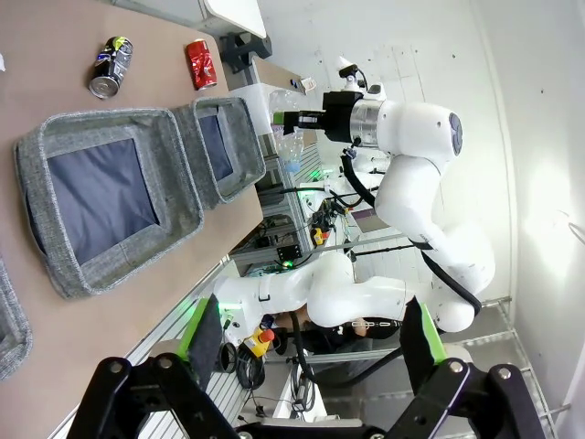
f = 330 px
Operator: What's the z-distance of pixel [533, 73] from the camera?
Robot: It's about 189.9 centimetres away.
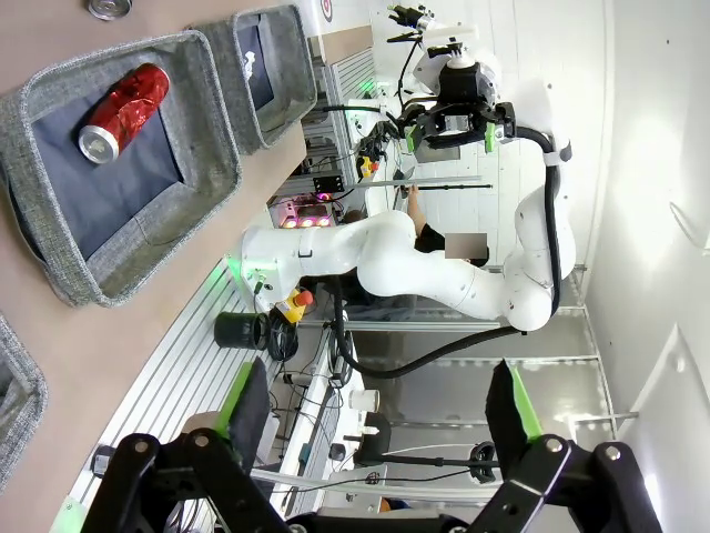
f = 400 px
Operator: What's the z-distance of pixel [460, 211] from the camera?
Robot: It's about 339.0 centimetres away.
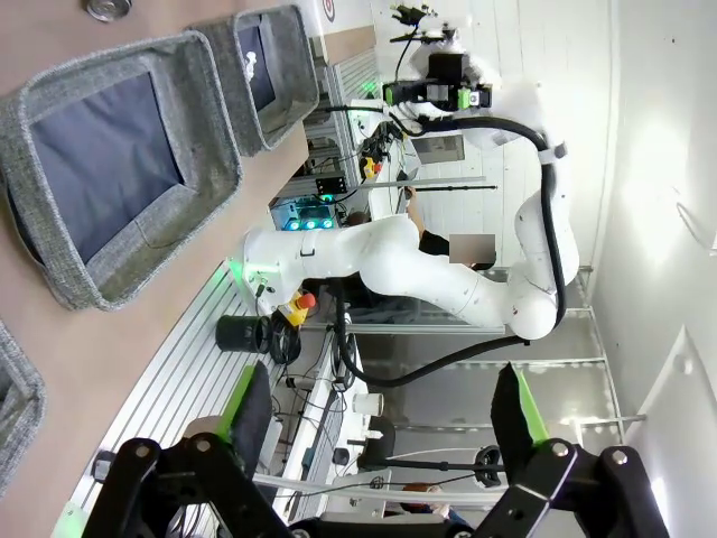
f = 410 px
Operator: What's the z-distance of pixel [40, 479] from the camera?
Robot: It's about 26.7 centimetres away.
